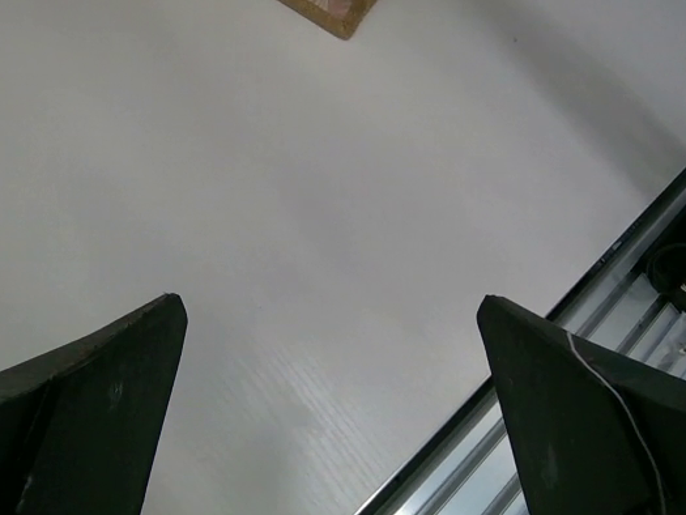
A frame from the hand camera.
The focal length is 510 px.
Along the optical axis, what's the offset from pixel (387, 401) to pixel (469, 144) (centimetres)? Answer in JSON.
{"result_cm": 8.4}
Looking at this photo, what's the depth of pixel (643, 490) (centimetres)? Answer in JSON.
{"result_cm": 7.4}
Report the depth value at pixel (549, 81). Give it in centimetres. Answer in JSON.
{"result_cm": 45.0}
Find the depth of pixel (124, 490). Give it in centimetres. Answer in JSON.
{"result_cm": 10.9}
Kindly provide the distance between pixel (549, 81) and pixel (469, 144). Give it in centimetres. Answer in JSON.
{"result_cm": 11.7}
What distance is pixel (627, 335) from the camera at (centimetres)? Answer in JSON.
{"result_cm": 38.0}
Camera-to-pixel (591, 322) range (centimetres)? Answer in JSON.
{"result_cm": 37.5}
